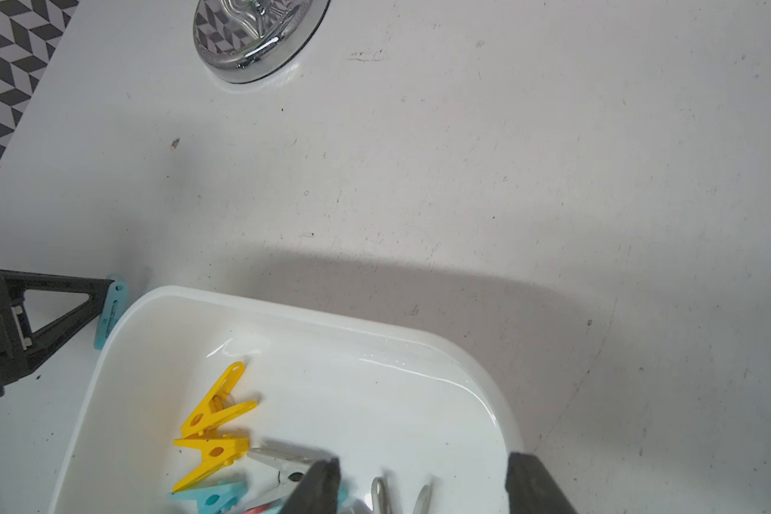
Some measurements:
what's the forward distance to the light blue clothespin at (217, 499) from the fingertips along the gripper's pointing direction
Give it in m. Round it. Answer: 0.09
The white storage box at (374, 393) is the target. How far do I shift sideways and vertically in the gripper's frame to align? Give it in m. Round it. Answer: left 0.01, then down 0.08
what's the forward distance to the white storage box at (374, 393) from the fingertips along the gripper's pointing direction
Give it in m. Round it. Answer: 0.10
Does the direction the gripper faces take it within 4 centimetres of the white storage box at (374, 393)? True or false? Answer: false
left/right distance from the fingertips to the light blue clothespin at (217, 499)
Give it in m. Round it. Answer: left 0.11
